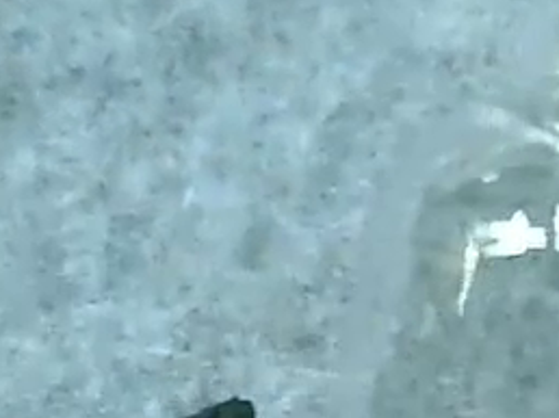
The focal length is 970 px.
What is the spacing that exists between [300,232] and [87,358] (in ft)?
0.128

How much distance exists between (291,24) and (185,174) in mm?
26

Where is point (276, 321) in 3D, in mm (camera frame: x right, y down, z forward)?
(0, 17, 146)

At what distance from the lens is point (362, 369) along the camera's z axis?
5.83 inches

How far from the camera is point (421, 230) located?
140 mm

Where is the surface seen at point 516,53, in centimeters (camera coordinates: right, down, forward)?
(3.2, -2.1, 13.1)

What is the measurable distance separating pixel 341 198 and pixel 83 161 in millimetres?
37

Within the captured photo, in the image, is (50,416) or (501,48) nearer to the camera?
(501,48)

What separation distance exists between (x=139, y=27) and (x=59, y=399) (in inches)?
2.36

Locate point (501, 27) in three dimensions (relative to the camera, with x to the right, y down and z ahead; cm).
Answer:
(3.0, -2.4, 13.0)

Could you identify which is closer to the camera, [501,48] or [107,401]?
[501,48]

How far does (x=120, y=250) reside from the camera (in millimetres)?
144

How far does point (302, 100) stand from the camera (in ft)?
0.443

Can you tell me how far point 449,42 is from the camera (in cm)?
13.1

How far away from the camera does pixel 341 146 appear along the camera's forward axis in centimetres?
13.7

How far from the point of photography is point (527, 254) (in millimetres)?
140

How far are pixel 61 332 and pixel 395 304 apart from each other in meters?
0.051

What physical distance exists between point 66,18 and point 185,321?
0.047m

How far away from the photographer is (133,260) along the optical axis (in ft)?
0.475

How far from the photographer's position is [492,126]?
0.440 feet
